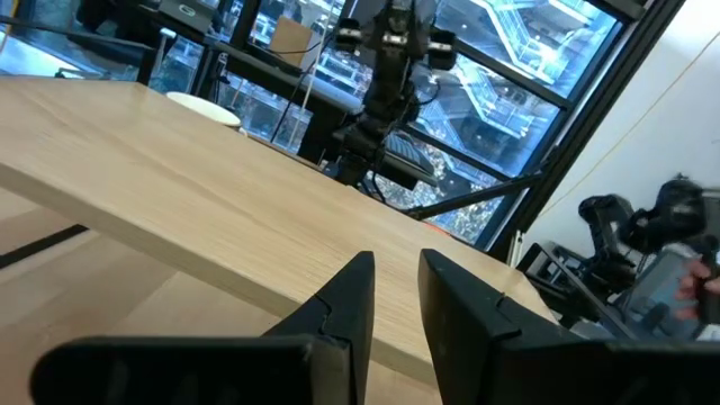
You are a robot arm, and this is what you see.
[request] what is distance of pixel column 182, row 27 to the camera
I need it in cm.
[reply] 169.4 cm
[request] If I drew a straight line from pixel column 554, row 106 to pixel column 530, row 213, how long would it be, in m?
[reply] 3.083 m
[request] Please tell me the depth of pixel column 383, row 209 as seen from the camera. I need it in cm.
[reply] 33.7 cm
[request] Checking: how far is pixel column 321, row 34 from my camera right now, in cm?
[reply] 124.2 cm
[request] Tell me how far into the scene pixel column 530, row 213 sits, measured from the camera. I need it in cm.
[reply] 71.0 cm
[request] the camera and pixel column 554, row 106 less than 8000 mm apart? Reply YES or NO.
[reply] YES
